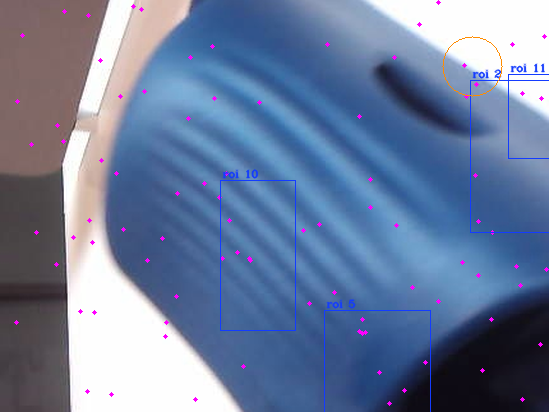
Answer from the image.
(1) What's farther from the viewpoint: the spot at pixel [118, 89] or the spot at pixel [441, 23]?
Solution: The spot at pixel [118, 89]
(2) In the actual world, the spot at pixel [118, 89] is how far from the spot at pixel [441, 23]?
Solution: 16.9 inches
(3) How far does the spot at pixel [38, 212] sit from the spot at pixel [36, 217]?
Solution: 1.2 inches
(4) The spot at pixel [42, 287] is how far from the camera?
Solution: 111.4 inches
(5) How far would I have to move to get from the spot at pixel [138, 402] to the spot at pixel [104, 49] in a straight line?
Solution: 12.3 inches
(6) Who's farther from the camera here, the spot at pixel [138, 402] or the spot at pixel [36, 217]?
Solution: The spot at pixel [36, 217]
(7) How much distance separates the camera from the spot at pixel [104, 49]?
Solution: 21.6 inches
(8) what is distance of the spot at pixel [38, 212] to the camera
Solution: 118.3 inches
